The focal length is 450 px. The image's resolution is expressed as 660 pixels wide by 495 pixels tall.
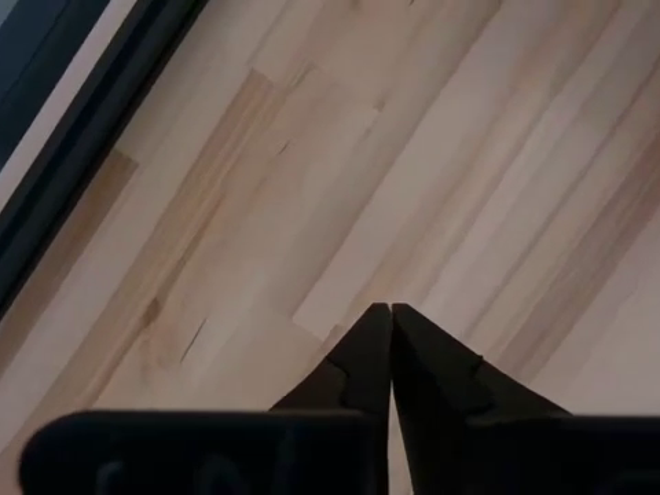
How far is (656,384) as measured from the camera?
0.850 ft

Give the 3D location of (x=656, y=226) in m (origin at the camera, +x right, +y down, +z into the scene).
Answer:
(0.194, -0.013, 0.252)

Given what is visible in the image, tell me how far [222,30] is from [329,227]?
0.400ft

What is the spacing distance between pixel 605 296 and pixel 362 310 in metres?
0.146

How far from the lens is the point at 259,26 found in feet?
0.806

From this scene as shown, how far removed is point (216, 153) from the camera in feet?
0.816

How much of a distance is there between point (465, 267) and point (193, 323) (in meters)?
0.158

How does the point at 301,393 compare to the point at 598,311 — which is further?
the point at 598,311

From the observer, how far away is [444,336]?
0.277 ft

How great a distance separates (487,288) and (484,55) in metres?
0.132

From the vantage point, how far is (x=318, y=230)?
25.2 centimetres

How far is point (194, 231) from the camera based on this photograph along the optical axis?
0.251m

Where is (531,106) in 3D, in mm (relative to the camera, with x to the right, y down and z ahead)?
(115, -80, 247)

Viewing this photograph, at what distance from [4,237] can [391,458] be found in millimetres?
241

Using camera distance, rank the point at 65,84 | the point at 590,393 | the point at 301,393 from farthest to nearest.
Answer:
the point at 590,393 > the point at 65,84 > the point at 301,393

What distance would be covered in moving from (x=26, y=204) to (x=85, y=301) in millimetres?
59

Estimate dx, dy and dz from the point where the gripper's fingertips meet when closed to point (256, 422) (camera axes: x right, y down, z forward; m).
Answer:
(-0.022, -0.006, -0.073)

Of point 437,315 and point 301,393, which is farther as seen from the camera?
point 437,315

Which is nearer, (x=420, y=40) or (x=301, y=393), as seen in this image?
(x=301, y=393)

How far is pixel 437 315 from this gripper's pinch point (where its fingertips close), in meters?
0.155

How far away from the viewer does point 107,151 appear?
24.7 centimetres

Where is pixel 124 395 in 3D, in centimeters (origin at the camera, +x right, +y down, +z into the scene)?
(-11.5, 8.3, 25.5)

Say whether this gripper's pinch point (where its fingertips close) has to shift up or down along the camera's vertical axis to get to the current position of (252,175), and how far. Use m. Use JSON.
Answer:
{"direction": "up", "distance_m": 0.060}

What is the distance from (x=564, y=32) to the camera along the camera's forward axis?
0.245m

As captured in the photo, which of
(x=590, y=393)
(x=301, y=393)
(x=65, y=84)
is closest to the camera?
(x=301, y=393)

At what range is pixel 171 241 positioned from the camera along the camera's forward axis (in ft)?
0.824

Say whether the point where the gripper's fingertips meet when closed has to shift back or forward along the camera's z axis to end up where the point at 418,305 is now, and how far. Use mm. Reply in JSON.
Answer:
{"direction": "forward", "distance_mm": 146}
